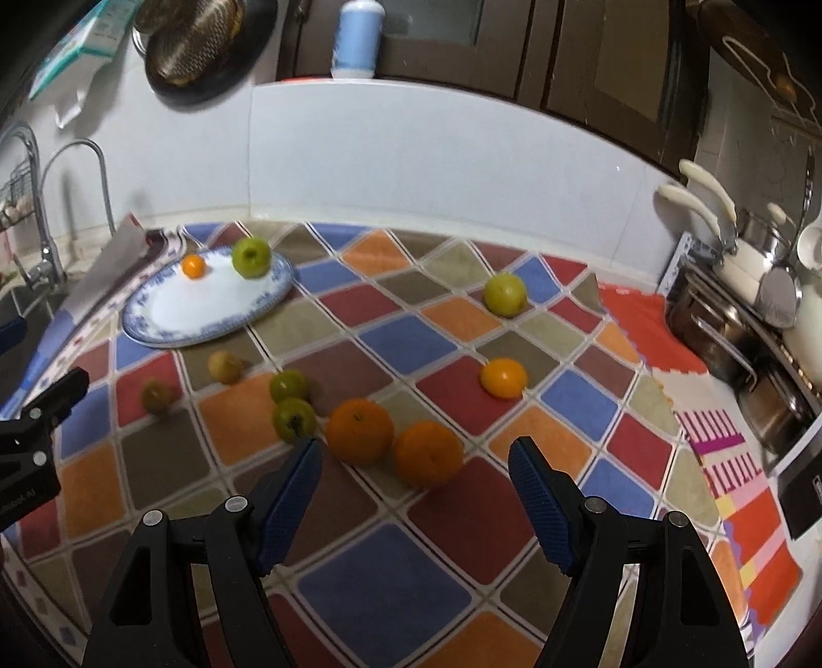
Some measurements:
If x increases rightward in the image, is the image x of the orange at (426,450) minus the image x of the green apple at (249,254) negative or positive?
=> positive
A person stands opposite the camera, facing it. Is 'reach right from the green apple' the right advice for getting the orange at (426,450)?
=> no
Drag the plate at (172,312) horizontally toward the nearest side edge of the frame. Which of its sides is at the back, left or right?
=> right
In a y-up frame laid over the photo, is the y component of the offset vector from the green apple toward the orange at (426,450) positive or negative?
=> negative
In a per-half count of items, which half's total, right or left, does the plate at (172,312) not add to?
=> right
